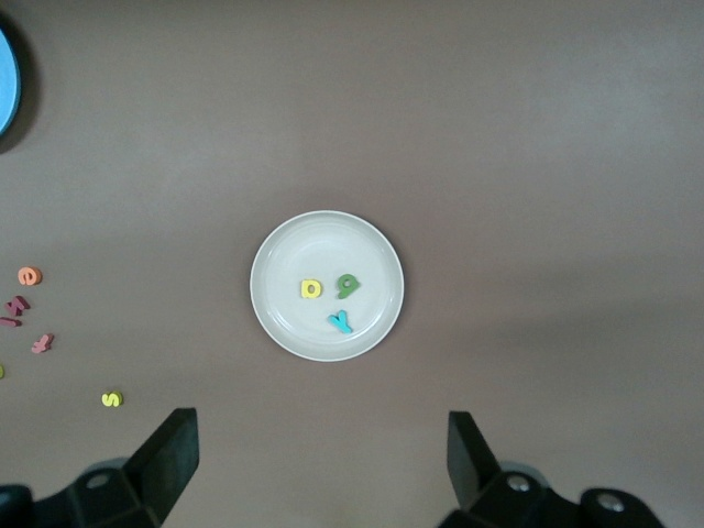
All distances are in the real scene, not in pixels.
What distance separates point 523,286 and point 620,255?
0.132 m

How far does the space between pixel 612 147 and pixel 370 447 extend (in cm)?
51.5

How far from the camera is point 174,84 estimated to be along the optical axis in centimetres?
54.1

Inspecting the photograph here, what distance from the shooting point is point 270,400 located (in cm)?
60.5

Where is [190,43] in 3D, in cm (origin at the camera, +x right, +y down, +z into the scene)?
(-20.7, -28.1, 53.2)

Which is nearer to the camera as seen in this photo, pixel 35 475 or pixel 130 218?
pixel 130 218

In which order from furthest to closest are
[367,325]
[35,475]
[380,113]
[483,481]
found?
1. [35,475]
2. [367,325]
3. [380,113]
4. [483,481]

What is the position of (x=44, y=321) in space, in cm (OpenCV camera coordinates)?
(-44.1, 8.0, 59.9)

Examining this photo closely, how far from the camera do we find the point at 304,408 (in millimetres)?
605

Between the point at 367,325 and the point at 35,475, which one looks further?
the point at 35,475

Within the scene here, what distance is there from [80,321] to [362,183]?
44.1 cm

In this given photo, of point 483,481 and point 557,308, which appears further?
point 557,308

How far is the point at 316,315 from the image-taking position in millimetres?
577

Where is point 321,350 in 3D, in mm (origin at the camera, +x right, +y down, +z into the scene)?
(-44, 114, 574)

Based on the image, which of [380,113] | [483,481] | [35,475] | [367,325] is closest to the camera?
[483,481]

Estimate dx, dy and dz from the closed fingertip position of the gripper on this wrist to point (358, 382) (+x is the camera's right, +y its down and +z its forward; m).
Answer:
(0.015, 0.103, 0.431)

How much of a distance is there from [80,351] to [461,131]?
60.7cm

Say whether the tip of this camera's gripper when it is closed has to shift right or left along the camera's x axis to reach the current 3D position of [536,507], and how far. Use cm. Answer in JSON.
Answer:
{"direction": "right", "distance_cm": 5.2}

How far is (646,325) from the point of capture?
56.6cm

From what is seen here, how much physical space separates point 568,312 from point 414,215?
24.6 centimetres

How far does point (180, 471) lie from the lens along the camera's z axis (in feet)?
0.444

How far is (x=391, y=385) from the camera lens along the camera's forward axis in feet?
1.948

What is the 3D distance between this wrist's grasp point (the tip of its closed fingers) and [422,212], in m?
0.423

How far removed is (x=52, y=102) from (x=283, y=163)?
1.027ft

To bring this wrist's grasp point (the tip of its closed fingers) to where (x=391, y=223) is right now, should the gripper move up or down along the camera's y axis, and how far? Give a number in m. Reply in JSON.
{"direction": "up", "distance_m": 0.115}

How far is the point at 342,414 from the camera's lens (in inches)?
23.76

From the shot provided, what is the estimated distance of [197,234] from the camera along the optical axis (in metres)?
0.570
